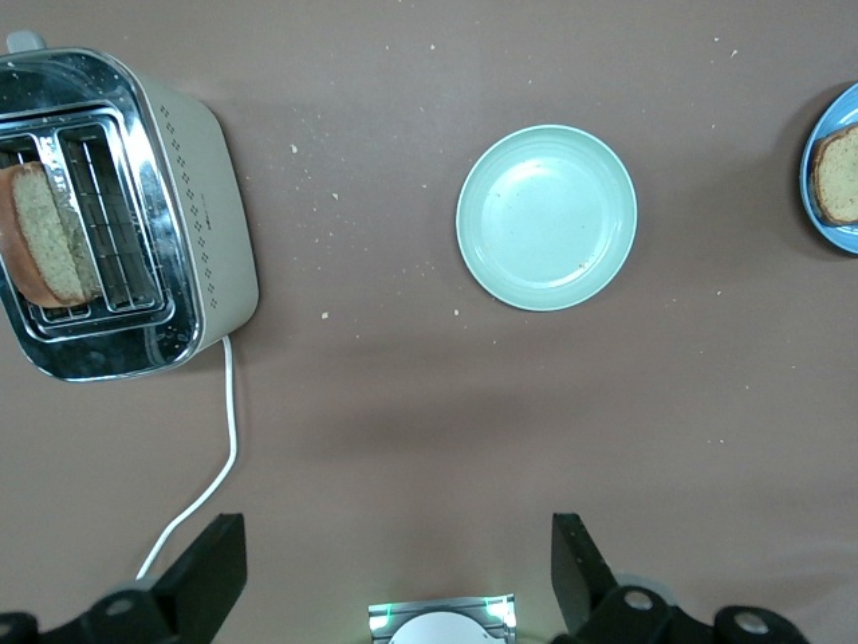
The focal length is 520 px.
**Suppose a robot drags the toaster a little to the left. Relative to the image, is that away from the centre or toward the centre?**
away from the centre

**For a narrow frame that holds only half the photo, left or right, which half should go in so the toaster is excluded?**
right

